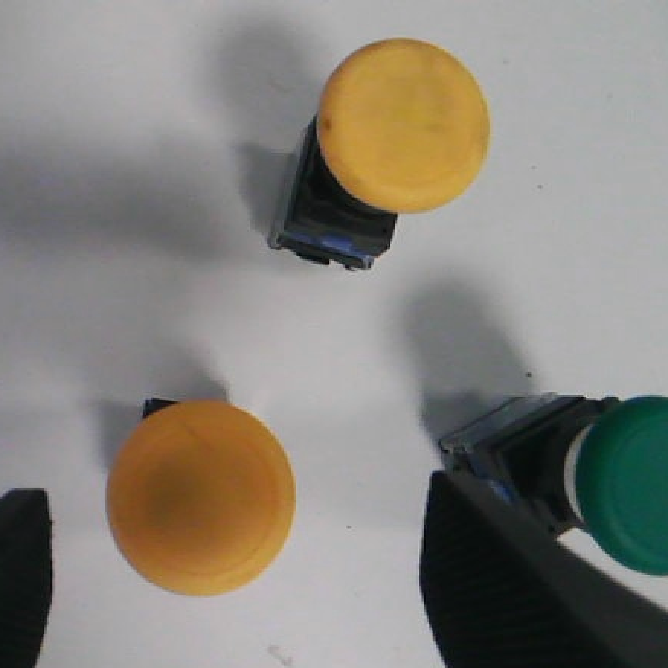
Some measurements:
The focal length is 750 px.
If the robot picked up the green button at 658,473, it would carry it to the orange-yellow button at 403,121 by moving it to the left in the frame.
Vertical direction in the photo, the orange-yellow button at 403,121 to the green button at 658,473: down.
